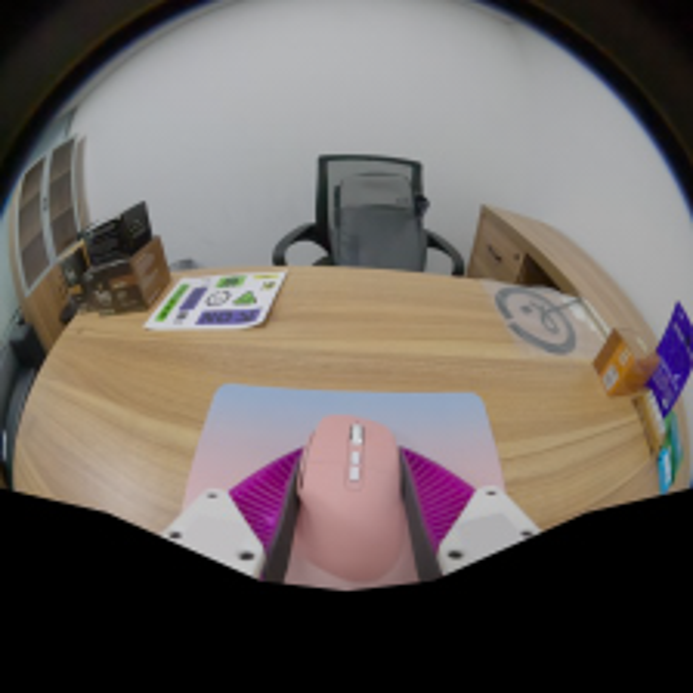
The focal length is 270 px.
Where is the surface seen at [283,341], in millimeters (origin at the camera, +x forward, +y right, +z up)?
(300, -72, 5)

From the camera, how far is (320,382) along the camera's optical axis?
260 mm

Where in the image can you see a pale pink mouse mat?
(341,413)

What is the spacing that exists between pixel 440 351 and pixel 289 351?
16.9cm

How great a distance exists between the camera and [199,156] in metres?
1.12

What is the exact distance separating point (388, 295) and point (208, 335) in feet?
0.81

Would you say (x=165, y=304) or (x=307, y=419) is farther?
(x=165, y=304)

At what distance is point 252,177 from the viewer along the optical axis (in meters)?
1.26

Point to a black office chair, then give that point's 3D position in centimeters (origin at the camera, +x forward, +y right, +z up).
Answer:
(372, 211), at (87.0, 9.1, 47.1)

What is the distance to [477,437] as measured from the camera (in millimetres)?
212

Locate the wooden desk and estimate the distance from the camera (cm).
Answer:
(341,335), 30.9 cm

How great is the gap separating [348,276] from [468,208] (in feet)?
4.46

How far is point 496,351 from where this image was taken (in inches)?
11.64

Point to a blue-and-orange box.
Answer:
(651,357)

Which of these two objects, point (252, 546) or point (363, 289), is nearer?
point (252, 546)

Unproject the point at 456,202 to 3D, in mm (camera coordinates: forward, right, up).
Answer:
(1318, 633, 829)

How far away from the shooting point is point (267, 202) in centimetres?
137.1

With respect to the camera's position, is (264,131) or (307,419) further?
(264,131)

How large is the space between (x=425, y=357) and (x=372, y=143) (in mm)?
1371

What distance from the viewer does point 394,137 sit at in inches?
43.08

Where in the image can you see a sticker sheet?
(218, 301)

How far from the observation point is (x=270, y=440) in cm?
20.9
